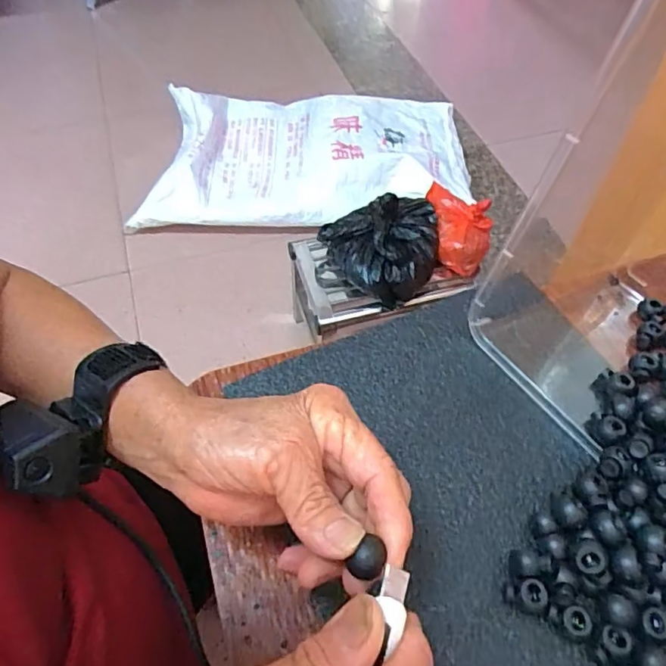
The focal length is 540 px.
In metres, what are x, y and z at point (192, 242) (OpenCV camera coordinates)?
(-0.304, -0.196, 1.164)

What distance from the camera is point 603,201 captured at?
655 mm

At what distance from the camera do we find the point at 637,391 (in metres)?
0.340

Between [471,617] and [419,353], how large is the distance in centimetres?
16.5

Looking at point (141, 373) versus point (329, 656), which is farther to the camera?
point (141, 373)

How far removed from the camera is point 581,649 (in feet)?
0.895

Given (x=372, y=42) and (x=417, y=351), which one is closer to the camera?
(x=417, y=351)

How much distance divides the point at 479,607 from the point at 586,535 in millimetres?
68

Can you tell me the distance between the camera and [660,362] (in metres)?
0.366

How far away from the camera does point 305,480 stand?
228mm

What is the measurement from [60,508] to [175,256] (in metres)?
0.924

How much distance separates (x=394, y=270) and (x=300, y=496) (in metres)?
0.588

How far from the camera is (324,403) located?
0.248 m

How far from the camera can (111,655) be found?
0.290 meters

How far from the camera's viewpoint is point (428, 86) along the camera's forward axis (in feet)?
5.160

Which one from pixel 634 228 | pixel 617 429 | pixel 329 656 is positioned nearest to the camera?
pixel 329 656

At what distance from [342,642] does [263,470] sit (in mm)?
71

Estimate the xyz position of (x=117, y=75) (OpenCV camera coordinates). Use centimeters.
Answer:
(-62.1, -74.3, 155.0)

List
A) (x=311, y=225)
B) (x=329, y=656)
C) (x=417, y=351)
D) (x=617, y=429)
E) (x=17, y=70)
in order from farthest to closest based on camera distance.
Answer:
(x=17, y=70)
(x=311, y=225)
(x=417, y=351)
(x=617, y=429)
(x=329, y=656)

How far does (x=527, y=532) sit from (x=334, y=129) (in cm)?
111.3

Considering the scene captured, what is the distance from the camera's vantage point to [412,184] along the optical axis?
3.776 feet

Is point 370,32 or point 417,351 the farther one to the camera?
point 370,32

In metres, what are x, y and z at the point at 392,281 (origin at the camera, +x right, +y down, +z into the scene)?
(0.087, -0.076, 0.790)
